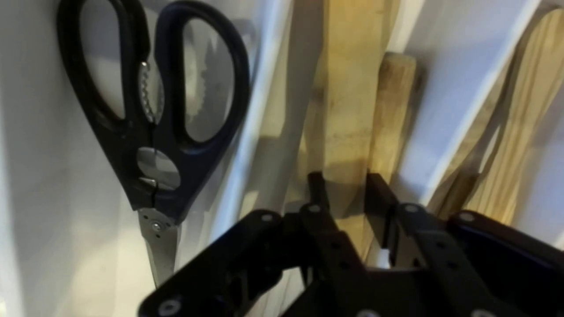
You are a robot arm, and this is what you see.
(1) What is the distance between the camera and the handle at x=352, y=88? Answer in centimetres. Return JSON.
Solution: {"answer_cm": 14.4}
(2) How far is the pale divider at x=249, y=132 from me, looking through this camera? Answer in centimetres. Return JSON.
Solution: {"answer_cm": 13.7}
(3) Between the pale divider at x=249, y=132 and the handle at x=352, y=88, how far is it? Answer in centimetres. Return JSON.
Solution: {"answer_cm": 5.0}
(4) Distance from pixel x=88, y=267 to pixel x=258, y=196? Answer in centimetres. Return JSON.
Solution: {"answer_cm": 12.2}
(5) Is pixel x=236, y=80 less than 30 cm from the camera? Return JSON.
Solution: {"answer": true}
